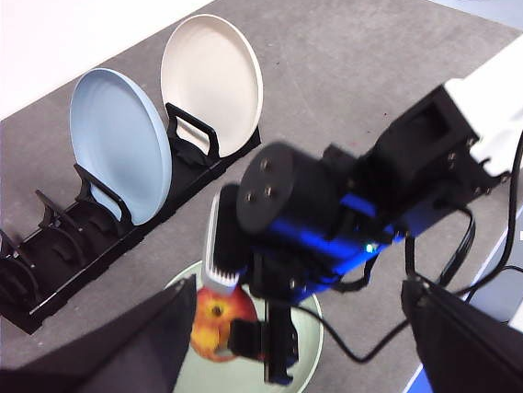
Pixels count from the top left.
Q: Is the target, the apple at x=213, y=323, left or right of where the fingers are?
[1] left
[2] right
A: 1
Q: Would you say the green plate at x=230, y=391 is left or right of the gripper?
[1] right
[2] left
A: 2
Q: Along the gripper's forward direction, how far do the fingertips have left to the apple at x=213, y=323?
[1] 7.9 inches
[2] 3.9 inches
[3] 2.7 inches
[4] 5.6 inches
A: 4
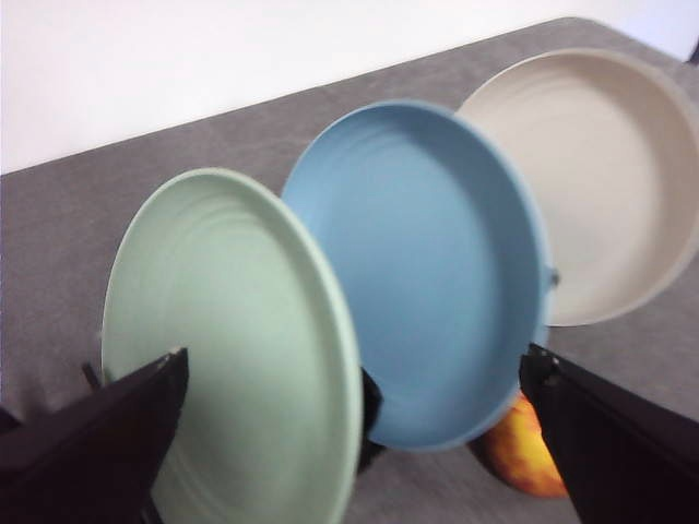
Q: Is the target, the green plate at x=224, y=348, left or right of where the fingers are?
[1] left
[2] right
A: 1
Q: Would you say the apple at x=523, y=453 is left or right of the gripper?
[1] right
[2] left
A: 1
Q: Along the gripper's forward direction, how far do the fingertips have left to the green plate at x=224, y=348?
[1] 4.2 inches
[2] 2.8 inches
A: 1
